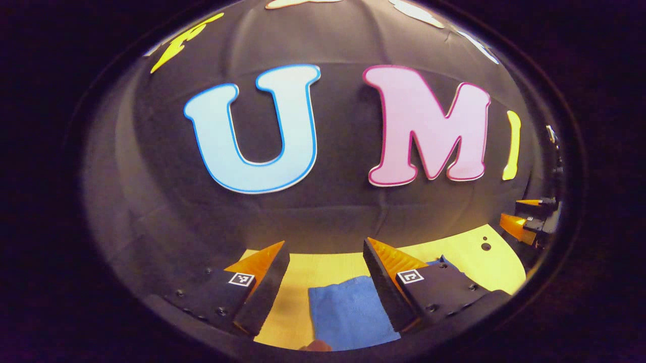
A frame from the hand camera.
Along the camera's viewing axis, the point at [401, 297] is 6 centimeters out.
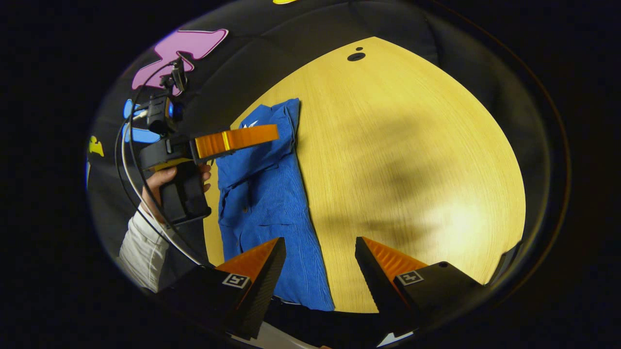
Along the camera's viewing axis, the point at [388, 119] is 21 centimeters out.
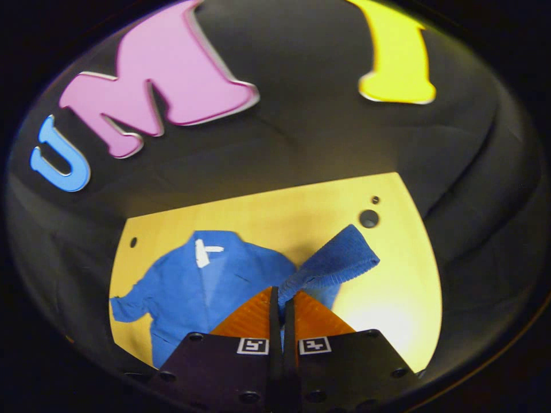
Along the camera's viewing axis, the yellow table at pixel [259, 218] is 49 centimeters out.
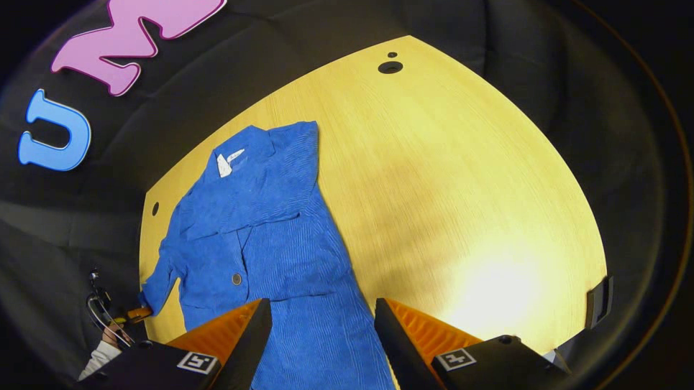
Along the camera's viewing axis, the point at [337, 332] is 25 centimeters out.
